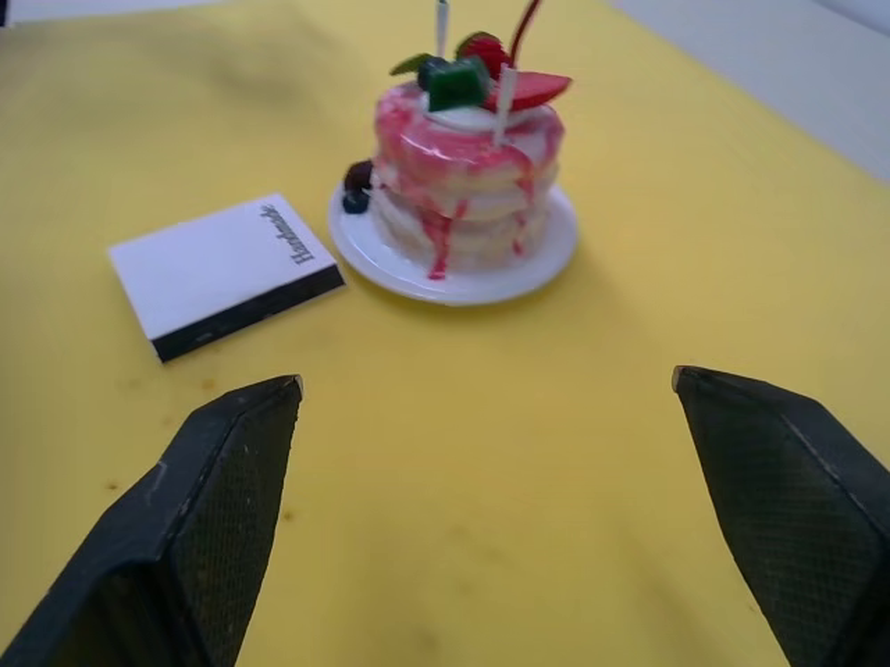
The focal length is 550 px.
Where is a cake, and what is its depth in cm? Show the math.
Pixel: (459, 179)
Edges: (429, 279), (483, 33)
Apparent size = √((483 - 429)² + (279 - 33)²) = 252 px
Real size ≈ 10.4 cm
Distance = focal length × real size / apparent size = 550 × 10.4 / 252 = 22.7 cm
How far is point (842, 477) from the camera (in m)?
0.063
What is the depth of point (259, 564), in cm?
8.0
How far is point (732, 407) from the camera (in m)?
0.084
